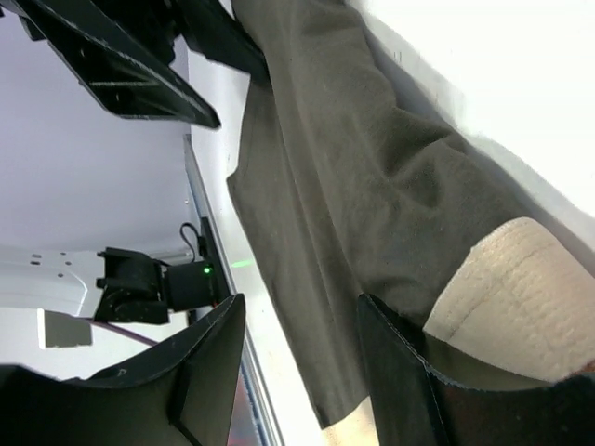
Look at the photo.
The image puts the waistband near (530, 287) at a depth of 7cm.
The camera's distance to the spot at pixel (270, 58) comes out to 18cm.
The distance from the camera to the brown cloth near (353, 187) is 12cm.
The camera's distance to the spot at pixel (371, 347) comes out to 11cm.
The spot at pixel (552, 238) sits 7cm from the camera.
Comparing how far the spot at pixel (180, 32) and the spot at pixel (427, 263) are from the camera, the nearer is the spot at pixel (427, 263).
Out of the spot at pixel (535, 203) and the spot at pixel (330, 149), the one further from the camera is the spot at pixel (330, 149).
